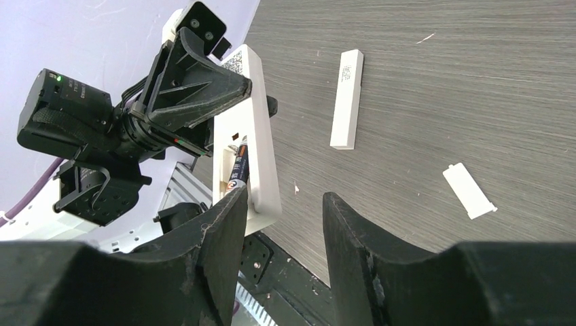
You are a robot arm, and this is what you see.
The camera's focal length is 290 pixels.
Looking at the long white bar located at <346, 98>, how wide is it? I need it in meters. 0.036 meters
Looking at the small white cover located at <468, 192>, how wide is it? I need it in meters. 0.025 meters
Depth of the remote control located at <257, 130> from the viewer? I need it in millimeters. 177 millimeters
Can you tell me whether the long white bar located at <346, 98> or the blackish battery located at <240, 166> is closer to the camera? the blackish battery
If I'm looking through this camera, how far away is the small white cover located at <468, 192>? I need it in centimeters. 33.0 centimeters
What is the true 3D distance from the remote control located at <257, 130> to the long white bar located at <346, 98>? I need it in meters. 0.290 meters
